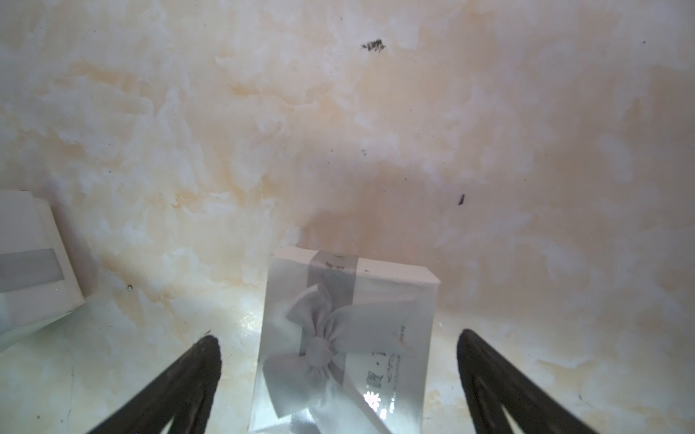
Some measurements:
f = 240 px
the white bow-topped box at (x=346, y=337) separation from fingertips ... 0.004 meters
